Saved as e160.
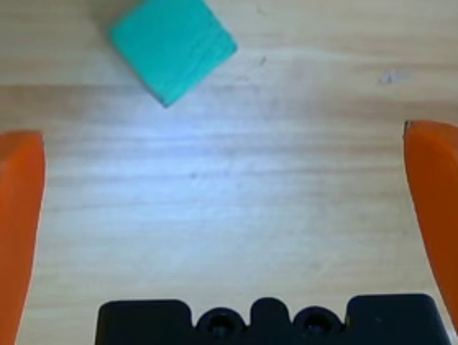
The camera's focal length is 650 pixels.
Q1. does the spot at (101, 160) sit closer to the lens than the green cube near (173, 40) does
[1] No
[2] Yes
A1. [1]

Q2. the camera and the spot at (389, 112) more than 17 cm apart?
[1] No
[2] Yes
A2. [2]

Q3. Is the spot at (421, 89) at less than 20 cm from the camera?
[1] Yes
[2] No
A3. [2]

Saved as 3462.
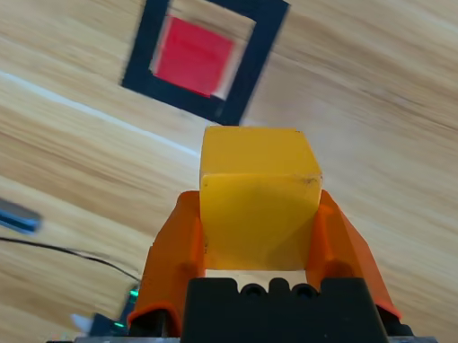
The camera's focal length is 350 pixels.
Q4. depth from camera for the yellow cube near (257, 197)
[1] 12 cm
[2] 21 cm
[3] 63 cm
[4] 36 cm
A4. [1]

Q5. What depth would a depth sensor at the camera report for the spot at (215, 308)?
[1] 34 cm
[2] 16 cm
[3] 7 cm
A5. [3]

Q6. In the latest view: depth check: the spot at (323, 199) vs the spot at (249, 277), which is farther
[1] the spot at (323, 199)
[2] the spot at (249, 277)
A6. [2]

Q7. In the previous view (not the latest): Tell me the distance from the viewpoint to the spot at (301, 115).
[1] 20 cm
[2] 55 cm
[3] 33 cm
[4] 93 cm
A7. [3]

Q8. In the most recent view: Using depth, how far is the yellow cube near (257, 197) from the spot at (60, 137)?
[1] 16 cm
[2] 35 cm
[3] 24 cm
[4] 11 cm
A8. [3]

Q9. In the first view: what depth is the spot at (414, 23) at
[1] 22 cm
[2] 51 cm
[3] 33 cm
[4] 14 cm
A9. [3]

